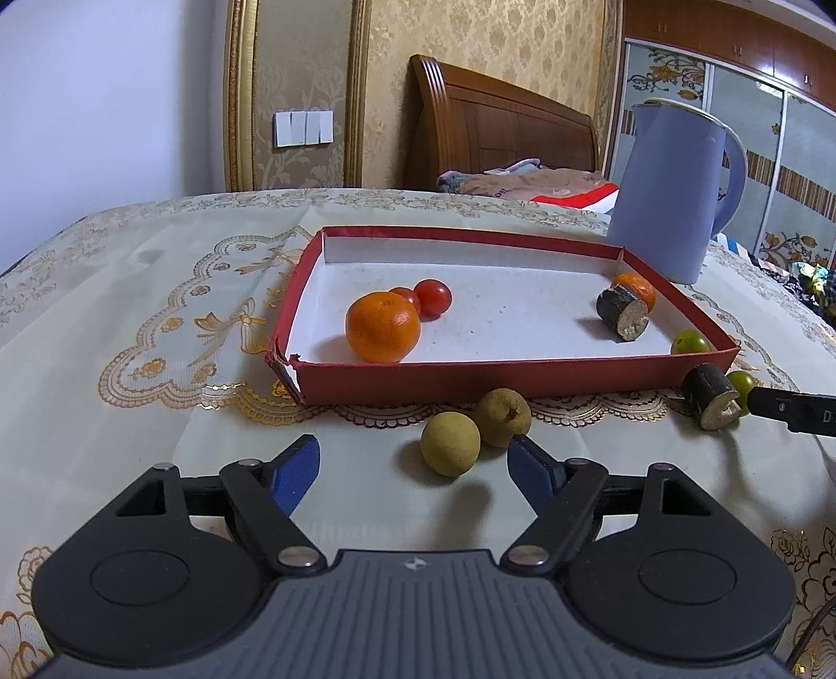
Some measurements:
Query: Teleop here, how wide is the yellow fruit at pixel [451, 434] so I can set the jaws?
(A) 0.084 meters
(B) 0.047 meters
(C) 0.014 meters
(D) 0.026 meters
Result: (D) 0.026 meters
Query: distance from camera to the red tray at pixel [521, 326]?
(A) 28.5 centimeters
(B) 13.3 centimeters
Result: (A) 28.5 centimeters
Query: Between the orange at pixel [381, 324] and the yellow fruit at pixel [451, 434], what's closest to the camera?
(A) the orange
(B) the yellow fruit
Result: (B) the yellow fruit
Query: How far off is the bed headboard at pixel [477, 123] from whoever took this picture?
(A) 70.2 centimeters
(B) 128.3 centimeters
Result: (B) 128.3 centimeters
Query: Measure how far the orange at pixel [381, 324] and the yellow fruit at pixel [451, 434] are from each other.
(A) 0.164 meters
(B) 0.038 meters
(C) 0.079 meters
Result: (C) 0.079 meters
